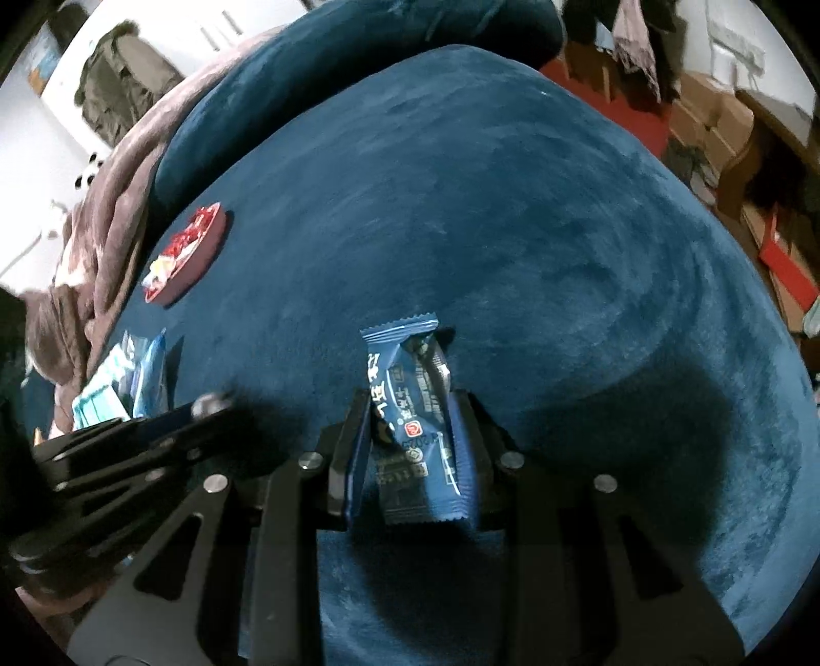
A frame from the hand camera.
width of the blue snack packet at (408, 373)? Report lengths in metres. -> 0.024 metres
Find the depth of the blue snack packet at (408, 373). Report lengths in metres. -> 0.113 metres
